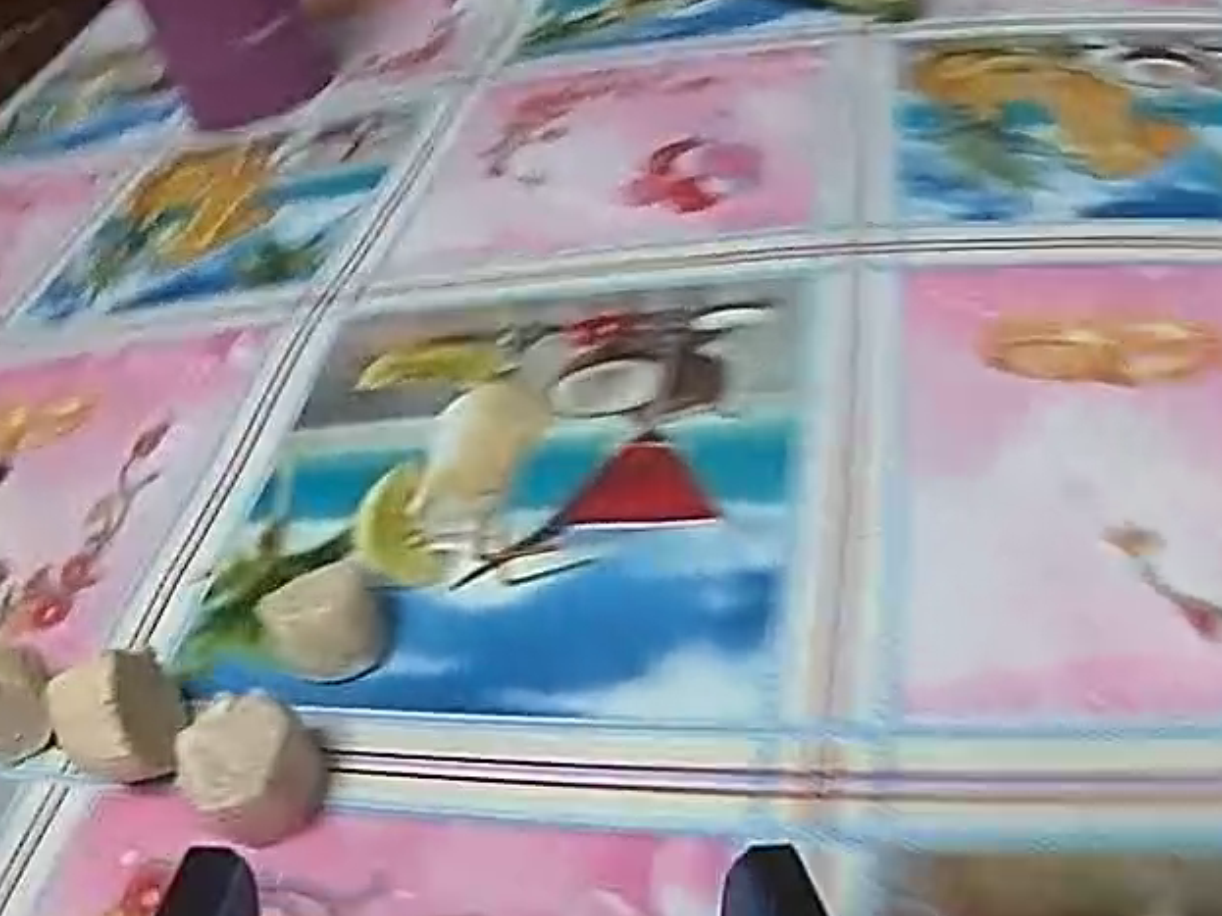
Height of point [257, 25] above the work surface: 40 mm
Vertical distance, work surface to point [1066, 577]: 0 mm
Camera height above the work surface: 161 mm
